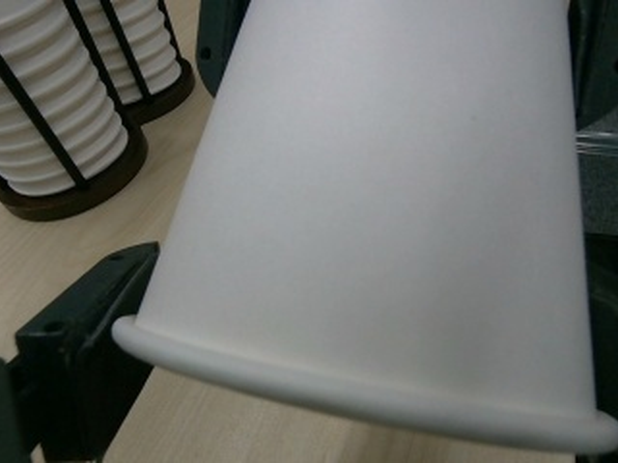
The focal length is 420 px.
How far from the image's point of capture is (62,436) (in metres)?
0.065

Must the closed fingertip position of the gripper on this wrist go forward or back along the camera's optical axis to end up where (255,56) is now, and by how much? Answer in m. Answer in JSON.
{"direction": "back", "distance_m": 0.046}

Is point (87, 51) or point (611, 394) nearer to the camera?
point (611, 394)

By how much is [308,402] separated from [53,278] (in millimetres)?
237

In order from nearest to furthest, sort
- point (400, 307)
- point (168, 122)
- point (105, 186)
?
point (400, 307) < point (105, 186) < point (168, 122)

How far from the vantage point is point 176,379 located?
0.603ft

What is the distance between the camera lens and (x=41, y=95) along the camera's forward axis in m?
0.227

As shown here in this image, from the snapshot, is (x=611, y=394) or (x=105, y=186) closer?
(x=611, y=394)

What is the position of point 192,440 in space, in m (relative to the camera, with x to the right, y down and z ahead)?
(-0.047, 0.084, 0.165)

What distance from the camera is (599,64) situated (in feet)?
0.274

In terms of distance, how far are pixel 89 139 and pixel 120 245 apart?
72 millimetres

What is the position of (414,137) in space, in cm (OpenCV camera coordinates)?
(1.4, -1.2, 5.5)

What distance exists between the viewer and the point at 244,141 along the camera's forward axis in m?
0.062

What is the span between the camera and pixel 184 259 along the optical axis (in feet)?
0.201

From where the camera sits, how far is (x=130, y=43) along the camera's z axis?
0.302 meters

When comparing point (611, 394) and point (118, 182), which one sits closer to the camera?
point (611, 394)

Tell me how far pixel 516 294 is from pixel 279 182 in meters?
0.034

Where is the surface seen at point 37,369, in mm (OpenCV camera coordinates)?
(-41, 21, 62)

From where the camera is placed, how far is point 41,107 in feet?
0.755

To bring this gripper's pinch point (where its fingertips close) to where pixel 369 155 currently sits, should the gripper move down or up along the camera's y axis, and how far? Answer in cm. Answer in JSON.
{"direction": "up", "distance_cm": 1.8}

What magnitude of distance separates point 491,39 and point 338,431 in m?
0.145

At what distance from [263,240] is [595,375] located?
0.199ft

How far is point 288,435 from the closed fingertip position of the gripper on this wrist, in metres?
0.088

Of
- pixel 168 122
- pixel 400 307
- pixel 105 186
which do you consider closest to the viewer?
pixel 400 307

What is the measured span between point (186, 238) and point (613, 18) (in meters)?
0.091

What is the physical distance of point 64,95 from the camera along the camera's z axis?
0.783 feet

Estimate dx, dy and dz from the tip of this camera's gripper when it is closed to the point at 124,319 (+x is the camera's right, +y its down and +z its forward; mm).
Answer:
(-37, 7, -46)
